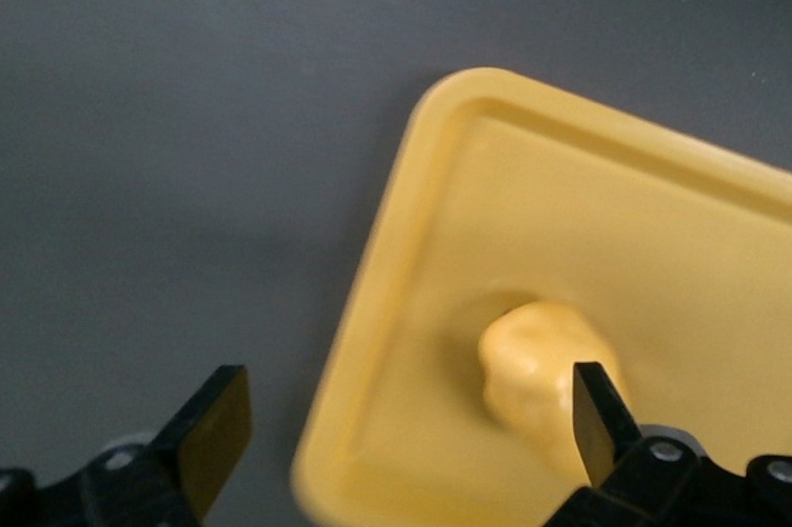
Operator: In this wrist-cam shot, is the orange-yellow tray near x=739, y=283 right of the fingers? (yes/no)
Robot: yes
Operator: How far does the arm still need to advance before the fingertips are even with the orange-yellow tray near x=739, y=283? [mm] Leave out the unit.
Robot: 142
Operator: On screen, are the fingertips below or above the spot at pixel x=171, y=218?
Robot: below
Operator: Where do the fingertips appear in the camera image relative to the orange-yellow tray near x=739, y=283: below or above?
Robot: below
